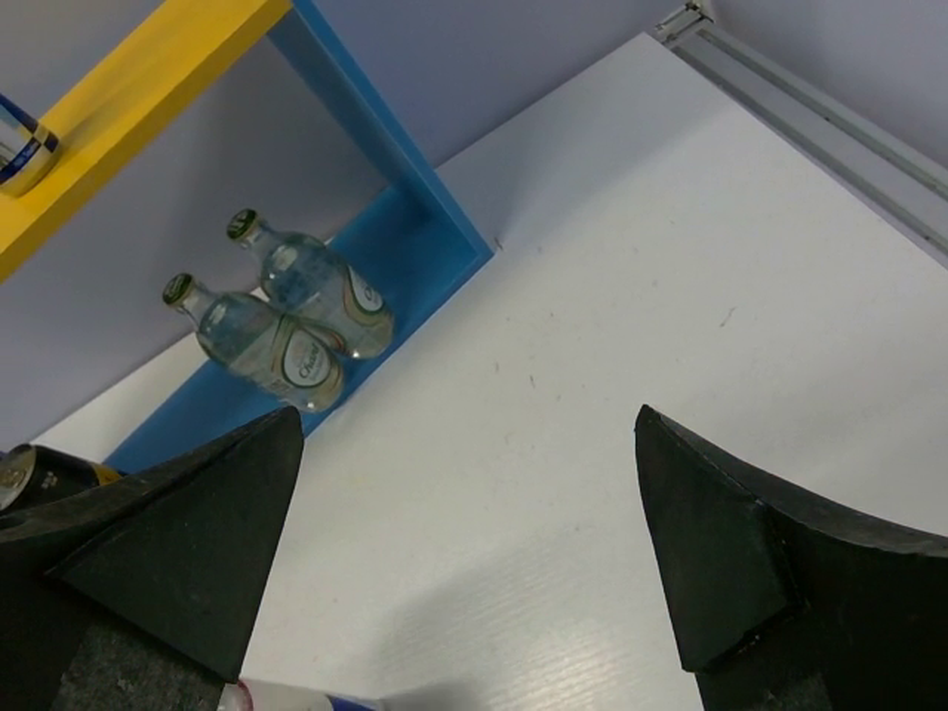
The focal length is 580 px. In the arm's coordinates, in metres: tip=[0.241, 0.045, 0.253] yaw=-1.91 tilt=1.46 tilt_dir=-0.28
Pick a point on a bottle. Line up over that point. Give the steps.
Bottle: at (307, 280)
Going straight down, the gripper lands at: (678, 592)
Gap right in the image ≈ -0.220 m
Gap up in the image ≈ 0.226 m
Image right, in the arm's axes = (cos(yaw), sin(yaw)) = (cos(-1.91), sin(-1.91)) = (-0.333, -0.943)
Image up, in the arm's axes = (-sin(yaw), cos(yaw)) = (0.943, -0.333)
Move = gap right · image right + gap up · image up = -0.220 · (-0.333, -0.943) + 0.226 · (0.943, -0.333) = (0.286, 0.132) m
New position = tip + move = (0.241, 0.045) + (0.286, 0.132) = (0.527, 0.177) m
Length of the move = √(0.286² + 0.132²) = 0.315 m
Lined up already (within 0.02 m)? 0.315 ≥ 0.02, so no
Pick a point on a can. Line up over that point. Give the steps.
Can: at (37, 474)
Going straight down, the gripper lands at: (678, 592)
Gap right in the image ≈ -0.425 m
Gap up in the image ≈ 0.090 m
Image right, in the arm's axes = (cos(yaw), sin(yaw)) = (cos(-1.91), sin(-1.91)) = (-0.333, -0.943)
Image up, in the arm's axes = (-sin(yaw), cos(yaw)) = (0.943, -0.333)
Move = gap right · image right + gap up · image up = -0.425 · (-0.333, -0.943) + 0.090 · (0.943, -0.333) = (0.226, 0.371) m
New position = tip + move = (0.241, 0.045) + (0.226, 0.371) = (0.467, 0.416) m
Length of the move = √(0.226² + 0.371²) = 0.434 m
Lined up already (within 0.02 m)? 0.434 ≥ 0.02, so no
